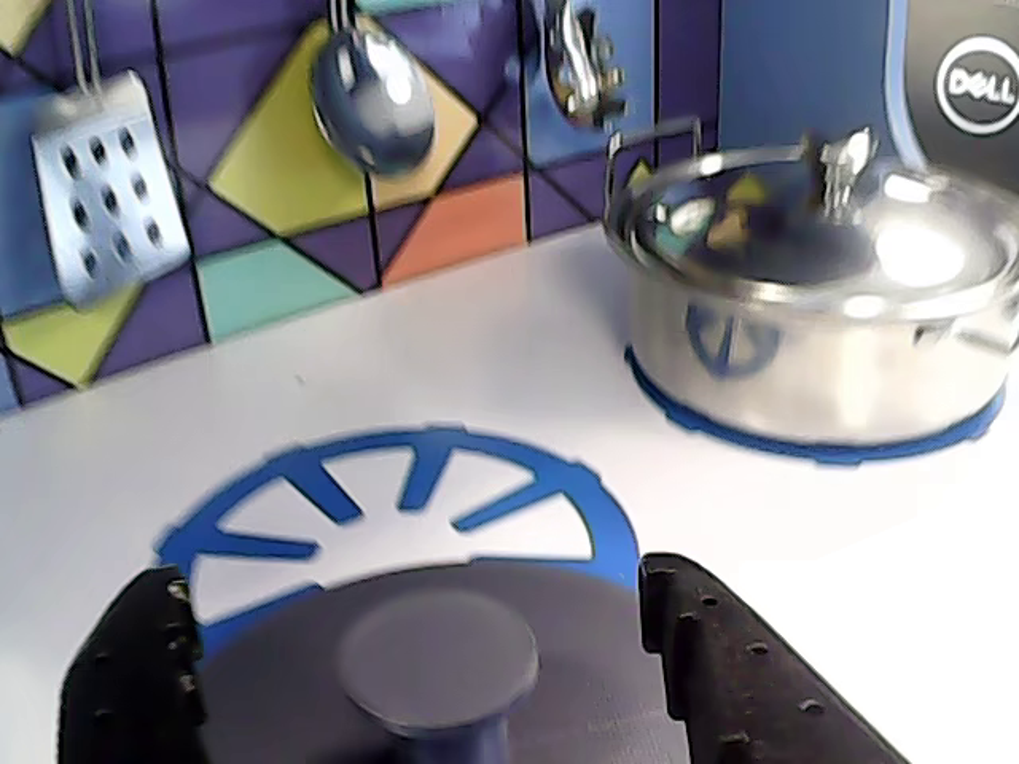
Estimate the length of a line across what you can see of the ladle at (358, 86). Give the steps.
True size ≈ 4.0 cm
Edge pixels: (320, 48), (427, 155)
Size in the image = √((427 - 320)² + (155 - 48)²) = 151 px
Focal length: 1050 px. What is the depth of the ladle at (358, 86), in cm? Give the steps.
Depth = focal length · true size / size in the image = 1050 · 4.0 / 151 = 27.8 cm
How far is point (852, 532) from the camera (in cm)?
20.9
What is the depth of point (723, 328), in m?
0.23
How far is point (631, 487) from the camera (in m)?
0.23
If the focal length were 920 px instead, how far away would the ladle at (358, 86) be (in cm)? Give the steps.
Depth = focal length · true size / size in the image = 920 · 4.0 / 151 = 24.4 cm
